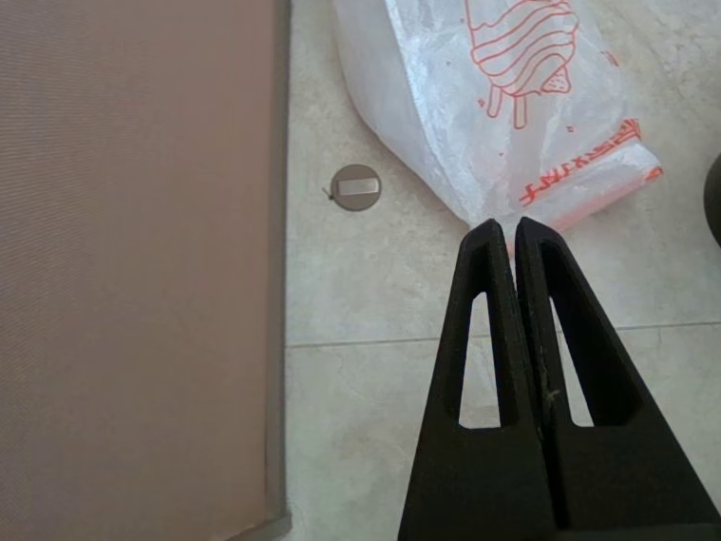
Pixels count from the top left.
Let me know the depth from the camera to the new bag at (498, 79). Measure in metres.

0.66 m

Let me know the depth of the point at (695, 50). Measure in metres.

0.77 m

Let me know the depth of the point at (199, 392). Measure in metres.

0.48 m

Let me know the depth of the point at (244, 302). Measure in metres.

0.57 m

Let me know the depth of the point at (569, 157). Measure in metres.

0.63 m

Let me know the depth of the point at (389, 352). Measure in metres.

0.67 m

